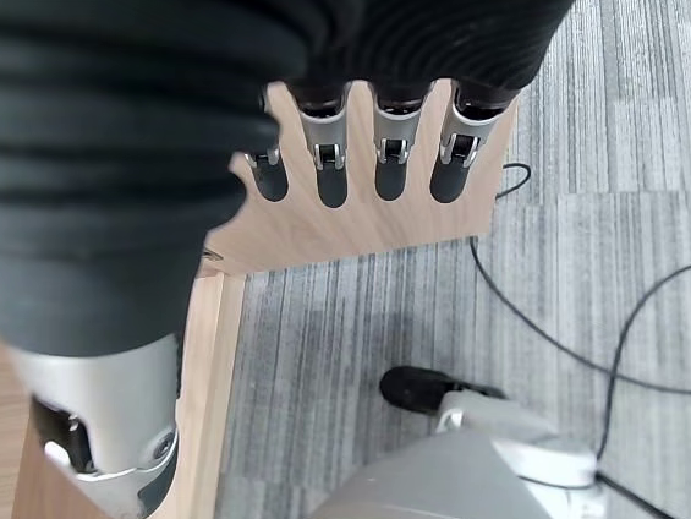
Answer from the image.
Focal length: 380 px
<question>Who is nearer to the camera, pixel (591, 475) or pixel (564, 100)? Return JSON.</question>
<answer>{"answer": "pixel (591, 475)"}</answer>
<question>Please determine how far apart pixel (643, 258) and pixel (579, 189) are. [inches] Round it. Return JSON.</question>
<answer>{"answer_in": 5}</answer>
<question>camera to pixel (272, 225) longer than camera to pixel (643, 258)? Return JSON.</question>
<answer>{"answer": false}</answer>
